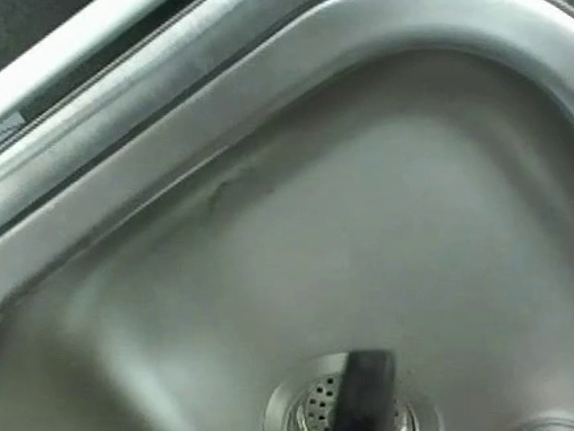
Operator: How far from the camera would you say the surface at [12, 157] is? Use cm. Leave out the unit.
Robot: 44.7
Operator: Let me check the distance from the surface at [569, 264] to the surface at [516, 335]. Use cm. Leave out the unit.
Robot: 5.6
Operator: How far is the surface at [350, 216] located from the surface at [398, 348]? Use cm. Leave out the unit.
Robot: 9.1
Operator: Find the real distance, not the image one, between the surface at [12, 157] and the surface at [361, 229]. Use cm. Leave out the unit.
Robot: 21.4
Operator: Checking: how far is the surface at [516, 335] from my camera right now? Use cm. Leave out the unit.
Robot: 58.8
